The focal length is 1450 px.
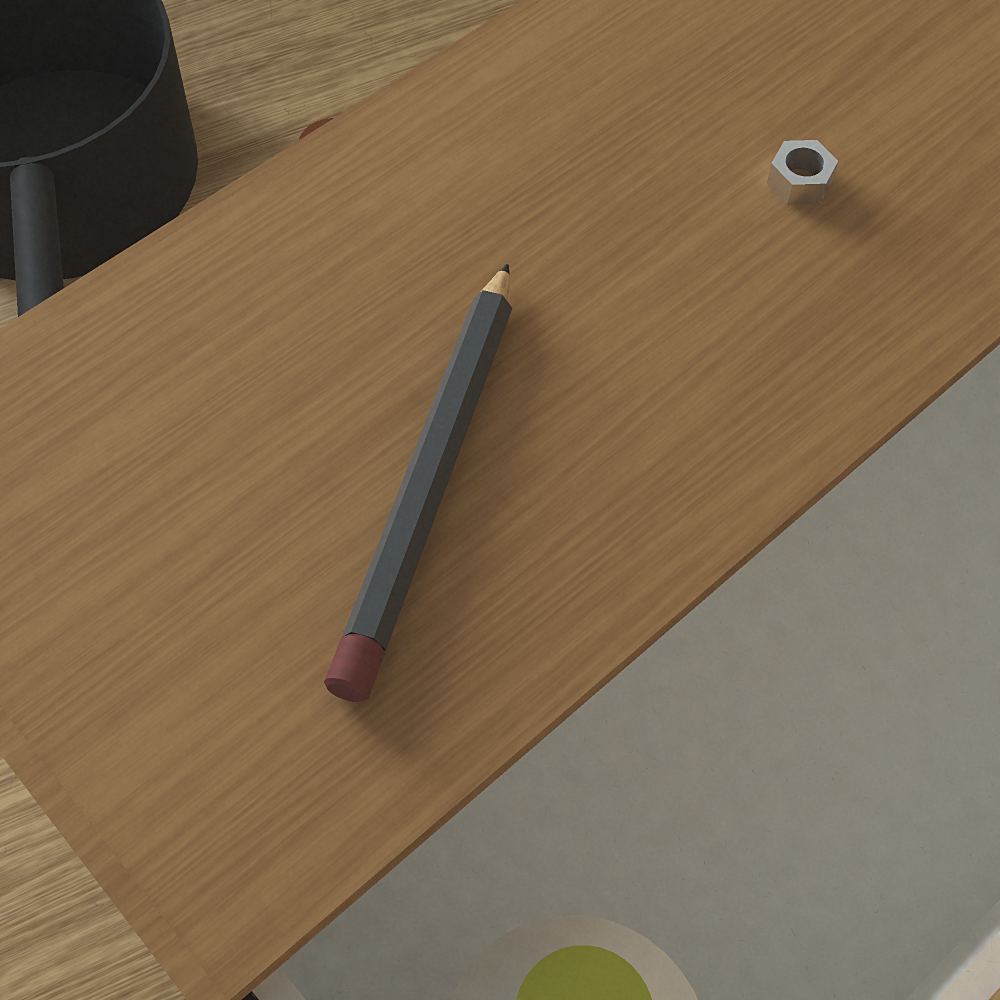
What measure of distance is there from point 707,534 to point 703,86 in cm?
15.0

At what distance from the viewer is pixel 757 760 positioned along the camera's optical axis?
491 mm

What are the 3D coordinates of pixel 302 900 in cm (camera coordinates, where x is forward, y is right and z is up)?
(30.6, -4.2, -8.5)

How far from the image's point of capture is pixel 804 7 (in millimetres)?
440

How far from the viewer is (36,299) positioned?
26.18 inches

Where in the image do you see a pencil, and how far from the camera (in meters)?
[419, 496], 0.343 meters

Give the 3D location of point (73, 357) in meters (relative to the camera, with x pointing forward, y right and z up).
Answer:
(0.376, -0.111, 0.037)

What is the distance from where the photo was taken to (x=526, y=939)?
1.156 feet

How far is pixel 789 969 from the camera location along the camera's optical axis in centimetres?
45.7

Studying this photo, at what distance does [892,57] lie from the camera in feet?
1.408

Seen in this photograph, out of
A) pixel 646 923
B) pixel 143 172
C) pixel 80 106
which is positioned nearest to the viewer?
pixel 646 923

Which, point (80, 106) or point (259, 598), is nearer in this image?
point (259, 598)

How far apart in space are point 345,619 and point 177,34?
67.9 cm

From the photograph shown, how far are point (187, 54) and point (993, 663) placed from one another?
63.7cm

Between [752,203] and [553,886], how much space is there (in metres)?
0.225

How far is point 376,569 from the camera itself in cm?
33.3

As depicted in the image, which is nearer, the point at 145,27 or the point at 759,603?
the point at 759,603

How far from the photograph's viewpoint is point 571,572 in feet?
1.129
